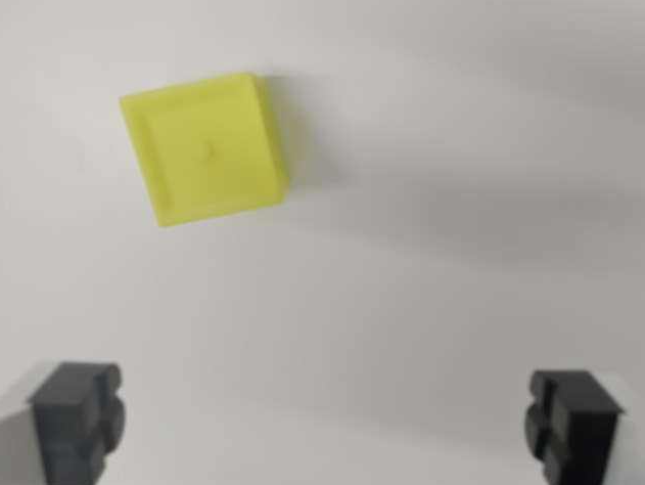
(1) Is pixel [30, 313] less than 20 cm away from where the picture was taken? Reply YES or NO.
Solution: NO.
(2) Is pixel [304, 214] less than 10 cm away from where the picture was taken? Reply YES or NO.
Solution: NO.
(3) Is pixel [269, 303] less than 14 cm away from where the picture was taken? Reply YES or NO.
Solution: NO.
